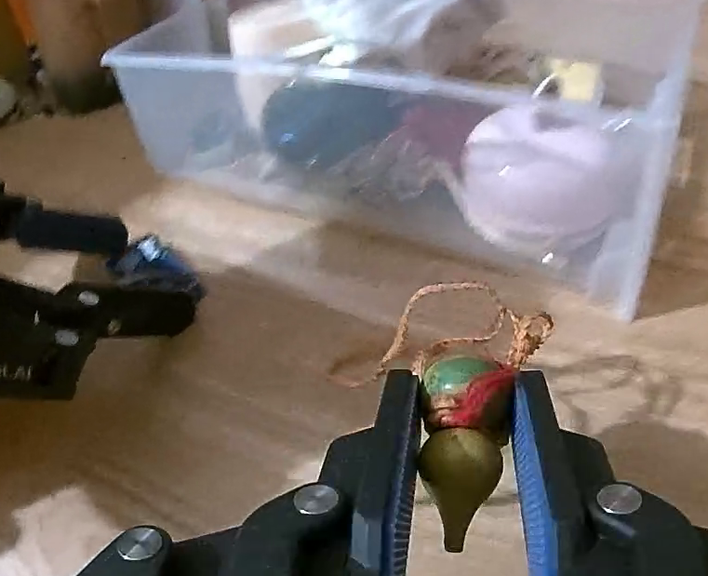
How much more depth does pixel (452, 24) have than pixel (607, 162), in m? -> Depth difference is 0.080 metres.
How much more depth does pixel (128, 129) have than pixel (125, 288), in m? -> Depth difference is 0.162 metres.
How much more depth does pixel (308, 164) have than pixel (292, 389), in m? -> Depth difference is 0.037 metres.
